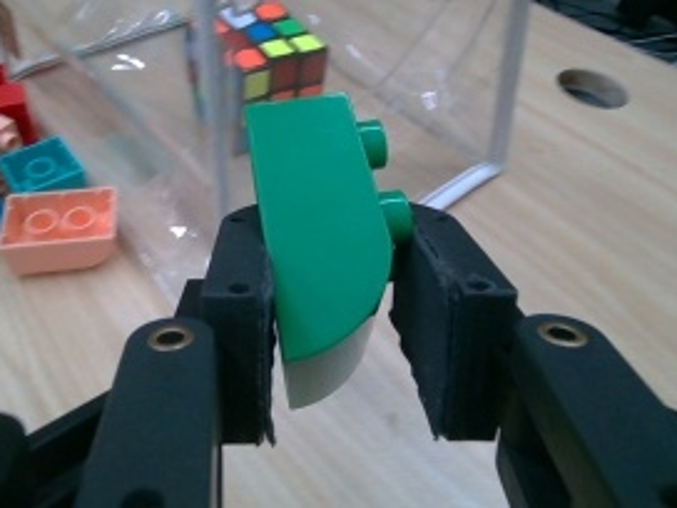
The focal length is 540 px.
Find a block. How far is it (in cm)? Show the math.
Position in the image: (58, 225)
Endpoints: (53, 191), (60, 271)
Span in the image = √((60 - 53)² + (271 - 191)²) = 80 px
Physical span ≈ 3.6 cm
Depth = focal length × physical span / span in the image = 540 × 3.6 / 80 = 24.3 cm
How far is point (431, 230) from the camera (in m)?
0.093
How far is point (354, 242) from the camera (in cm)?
9.0
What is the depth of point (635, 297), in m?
0.260
